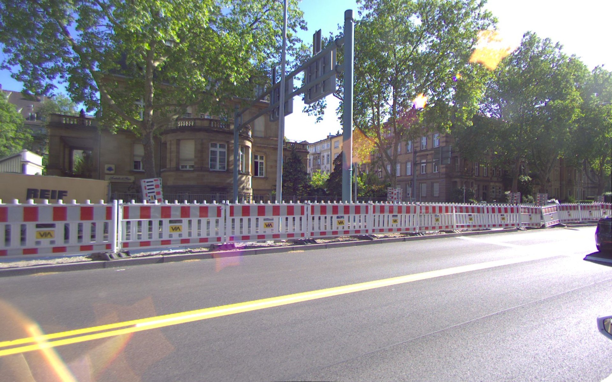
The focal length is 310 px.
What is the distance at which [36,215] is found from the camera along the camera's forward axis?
5553mm

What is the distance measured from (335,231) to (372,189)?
2639cm

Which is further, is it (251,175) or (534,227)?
(251,175)

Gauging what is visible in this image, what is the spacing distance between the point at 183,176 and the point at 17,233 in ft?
38.4

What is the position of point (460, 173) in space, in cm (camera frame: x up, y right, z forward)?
(287, 2215, 4573)

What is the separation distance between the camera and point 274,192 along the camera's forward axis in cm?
3090

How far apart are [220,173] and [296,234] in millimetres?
18729

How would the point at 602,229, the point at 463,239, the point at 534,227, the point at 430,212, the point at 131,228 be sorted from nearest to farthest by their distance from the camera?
the point at 602,229 → the point at 463,239 → the point at 430,212 → the point at 534,227 → the point at 131,228

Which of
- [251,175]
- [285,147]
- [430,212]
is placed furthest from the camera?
[285,147]

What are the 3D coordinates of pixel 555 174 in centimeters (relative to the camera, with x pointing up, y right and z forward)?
(386, 5301, 6743)

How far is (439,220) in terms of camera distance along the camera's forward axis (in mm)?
11530

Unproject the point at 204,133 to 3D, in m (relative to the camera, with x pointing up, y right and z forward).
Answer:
(4.59, -8.36, 25.16)

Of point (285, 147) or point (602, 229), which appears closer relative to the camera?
point (602, 229)

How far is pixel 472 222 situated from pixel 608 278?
23.2ft

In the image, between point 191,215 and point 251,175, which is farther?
point 251,175

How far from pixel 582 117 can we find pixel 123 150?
161 feet

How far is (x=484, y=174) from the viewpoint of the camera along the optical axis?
53.6 m

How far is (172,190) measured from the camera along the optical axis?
82.3 ft

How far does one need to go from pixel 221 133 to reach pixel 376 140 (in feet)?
44.0

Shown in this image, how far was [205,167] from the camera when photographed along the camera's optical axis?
986 inches

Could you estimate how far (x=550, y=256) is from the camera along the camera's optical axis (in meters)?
7.92

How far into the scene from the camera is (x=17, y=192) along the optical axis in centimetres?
1231

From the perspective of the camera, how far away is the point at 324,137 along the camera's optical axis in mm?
76670
